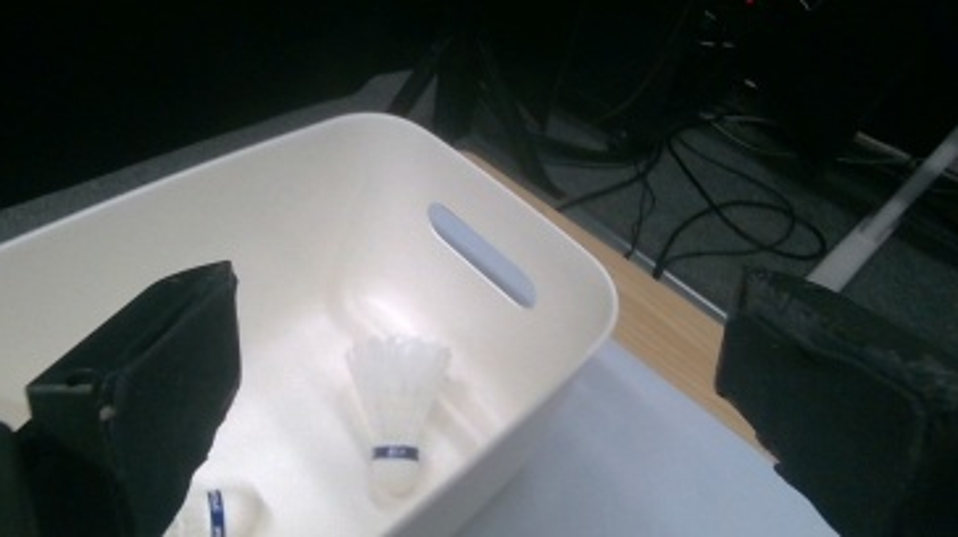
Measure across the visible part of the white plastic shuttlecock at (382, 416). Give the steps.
Real size: about 8.0 cm
Opposite edges: (371, 461), (403, 338)
Size in the image = sqrt((403 - 371)^2 + (461 - 338)^2) = 127 px
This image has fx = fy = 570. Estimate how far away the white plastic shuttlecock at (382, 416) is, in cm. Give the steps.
Depth = focal length * real size / size in the image = 570 * 8.0 / 127 = 35.9 cm
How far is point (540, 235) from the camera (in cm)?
27.1
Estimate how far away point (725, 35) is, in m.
1.54
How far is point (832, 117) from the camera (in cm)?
135.9
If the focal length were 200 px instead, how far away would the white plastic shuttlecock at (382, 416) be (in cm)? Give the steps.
Depth = focal length * real size / size in the image = 200 * 8.0 / 127 = 12.6 cm
